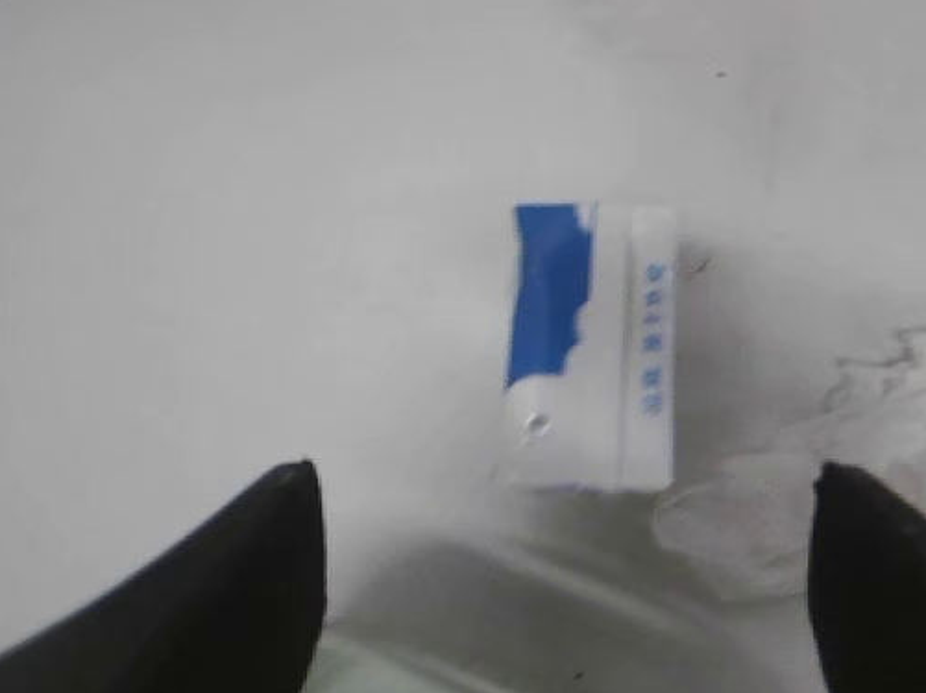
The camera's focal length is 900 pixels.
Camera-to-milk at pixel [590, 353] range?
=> Roughly 188 millimetres.
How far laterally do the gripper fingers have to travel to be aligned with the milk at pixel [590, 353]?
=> Right by 6 millimetres.
